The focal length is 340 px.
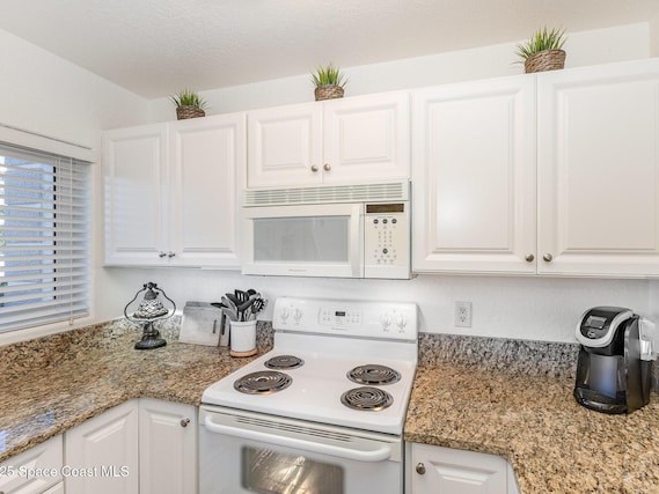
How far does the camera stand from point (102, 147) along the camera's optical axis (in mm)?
2062

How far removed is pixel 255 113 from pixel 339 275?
921 mm

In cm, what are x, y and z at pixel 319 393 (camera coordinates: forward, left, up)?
(139, 4, -60)

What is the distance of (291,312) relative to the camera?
74.4 inches

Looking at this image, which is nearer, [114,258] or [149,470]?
[149,470]

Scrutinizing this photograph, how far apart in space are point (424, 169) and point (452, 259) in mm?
402

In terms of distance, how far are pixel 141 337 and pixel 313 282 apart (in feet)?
3.96

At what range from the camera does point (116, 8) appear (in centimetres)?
143

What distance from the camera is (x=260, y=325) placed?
6.69 ft

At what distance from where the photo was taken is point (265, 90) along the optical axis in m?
2.06

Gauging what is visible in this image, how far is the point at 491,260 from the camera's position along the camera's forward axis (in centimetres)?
135

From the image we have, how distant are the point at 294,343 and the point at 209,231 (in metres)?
0.76

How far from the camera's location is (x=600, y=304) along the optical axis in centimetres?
149

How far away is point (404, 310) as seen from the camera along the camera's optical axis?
1.68 meters

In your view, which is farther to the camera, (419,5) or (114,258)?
(114,258)

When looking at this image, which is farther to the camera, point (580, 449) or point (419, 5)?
point (419, 5)

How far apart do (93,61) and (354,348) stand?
2.09m

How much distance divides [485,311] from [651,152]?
0.90 meters

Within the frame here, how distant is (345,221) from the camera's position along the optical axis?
1519 millimetres

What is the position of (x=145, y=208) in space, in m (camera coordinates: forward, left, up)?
(1.94, 1.03, 0.21)

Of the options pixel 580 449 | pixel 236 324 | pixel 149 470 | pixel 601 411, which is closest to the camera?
pixel 580 449

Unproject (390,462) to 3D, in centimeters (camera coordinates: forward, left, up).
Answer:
(113, -21, -73)

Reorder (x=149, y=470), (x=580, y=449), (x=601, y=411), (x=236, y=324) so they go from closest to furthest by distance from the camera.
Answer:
(x=580, y=449)
(x=601, y=411)
(x=149, y=470)
(x=236, y=324)
